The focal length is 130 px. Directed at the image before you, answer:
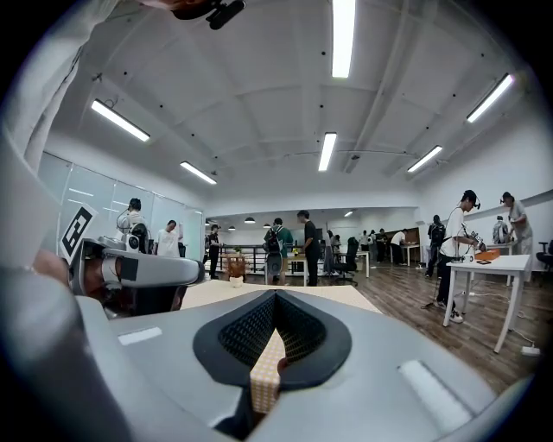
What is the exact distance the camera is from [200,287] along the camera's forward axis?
833mm

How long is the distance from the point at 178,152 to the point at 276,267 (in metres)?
4.14

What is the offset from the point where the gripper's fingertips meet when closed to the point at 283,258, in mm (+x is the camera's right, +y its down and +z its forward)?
(157, 685, 2584)

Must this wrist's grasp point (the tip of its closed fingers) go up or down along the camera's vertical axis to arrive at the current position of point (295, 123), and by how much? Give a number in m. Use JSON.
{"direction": "up", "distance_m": 2.290}

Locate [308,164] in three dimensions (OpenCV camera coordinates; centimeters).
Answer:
(101.5, -187.2, 383.7)

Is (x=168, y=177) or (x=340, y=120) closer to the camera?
(x=340, y=120)

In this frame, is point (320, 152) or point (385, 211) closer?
point (320, 152)

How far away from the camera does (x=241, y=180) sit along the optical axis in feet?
15.04

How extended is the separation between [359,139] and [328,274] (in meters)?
3.49

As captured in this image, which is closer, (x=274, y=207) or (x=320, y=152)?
(x=320, y=152)

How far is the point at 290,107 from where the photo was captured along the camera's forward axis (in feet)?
6.80

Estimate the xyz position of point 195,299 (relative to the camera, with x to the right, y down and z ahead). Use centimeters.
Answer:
(-48.1, 44.9, 63.7)

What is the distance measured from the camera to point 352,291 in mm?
754

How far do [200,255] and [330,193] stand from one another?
4867 mm

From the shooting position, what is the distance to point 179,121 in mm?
2034

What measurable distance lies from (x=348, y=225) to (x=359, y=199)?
2.37m

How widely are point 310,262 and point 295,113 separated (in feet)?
10.30

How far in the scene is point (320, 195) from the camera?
3.98 meters

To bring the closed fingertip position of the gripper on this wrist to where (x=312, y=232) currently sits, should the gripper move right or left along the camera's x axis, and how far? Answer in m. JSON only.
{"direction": "right", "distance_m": 0.736}

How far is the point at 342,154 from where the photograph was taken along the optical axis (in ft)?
10.41

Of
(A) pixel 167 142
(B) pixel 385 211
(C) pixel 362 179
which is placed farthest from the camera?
(B) pixel 385 211

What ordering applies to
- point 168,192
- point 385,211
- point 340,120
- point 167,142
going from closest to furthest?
point 340,120, point 167,142, point 168,192, point 385,211

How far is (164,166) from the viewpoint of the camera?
3297mm

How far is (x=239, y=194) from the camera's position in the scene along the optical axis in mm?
4554

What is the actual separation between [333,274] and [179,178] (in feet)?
18.62

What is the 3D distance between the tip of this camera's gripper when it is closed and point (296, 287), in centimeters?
93.9

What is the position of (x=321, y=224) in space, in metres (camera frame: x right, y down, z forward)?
(2.159, 0.060, 6.032)
